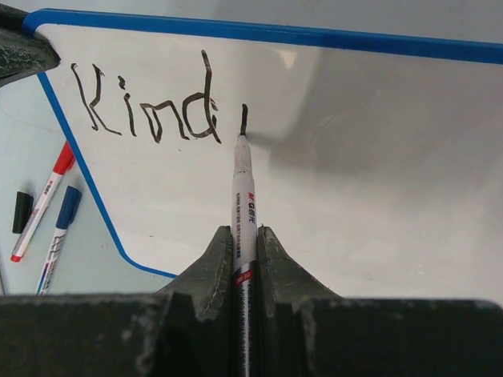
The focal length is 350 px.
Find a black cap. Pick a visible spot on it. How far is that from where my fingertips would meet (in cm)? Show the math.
Where the fingertips would meet: pixel (247, 233), depth ≈ 14.9 cm
Black cap: pixel (25, 200), depth ≈ 34.8 cm
Forward = object depth − fingertip depth = 34.8 − 14.9 = 19.9 cm
Right of the fingertips ≈ -22.7 cm
Down from the fingertips ≈ -1.0 cm
Total distance = √(forward² + right² + down²) = √(19.9² + (-22.7)² + (-1.0)²) = 30.2 cm
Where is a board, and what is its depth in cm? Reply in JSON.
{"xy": [416, 134], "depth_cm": 15.1}
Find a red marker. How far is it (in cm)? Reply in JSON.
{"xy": [65, 160], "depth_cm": 34.1}
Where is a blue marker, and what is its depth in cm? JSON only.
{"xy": [72, 195], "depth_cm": 33.7}
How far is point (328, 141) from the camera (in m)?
0.165
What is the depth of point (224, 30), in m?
0.142
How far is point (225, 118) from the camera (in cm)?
17.2
